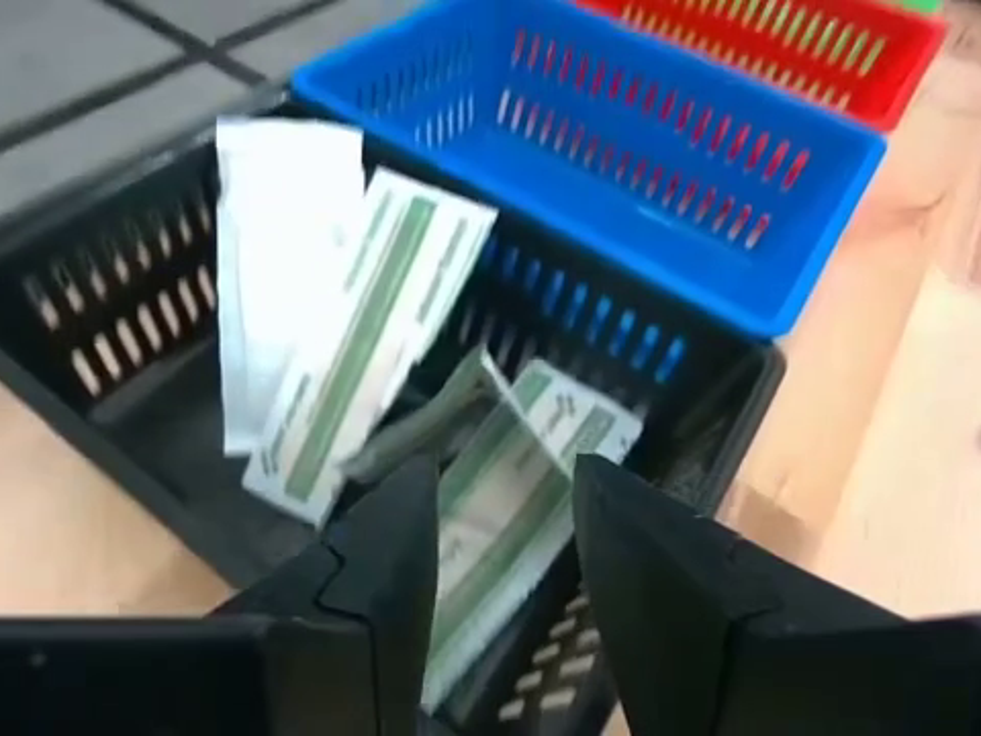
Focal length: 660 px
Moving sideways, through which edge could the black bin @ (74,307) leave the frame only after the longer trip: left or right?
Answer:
right
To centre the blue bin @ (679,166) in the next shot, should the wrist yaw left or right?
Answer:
right
